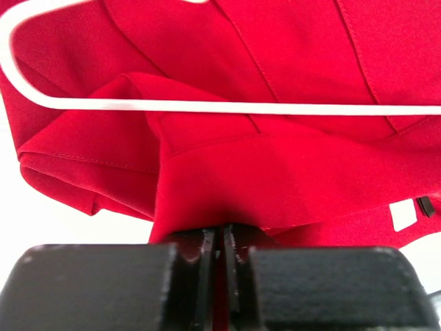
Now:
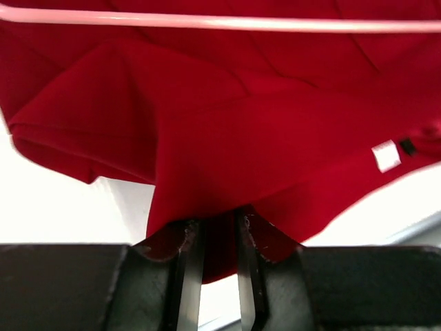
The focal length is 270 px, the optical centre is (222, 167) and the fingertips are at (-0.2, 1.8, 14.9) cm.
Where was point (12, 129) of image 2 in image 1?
[21, 157]
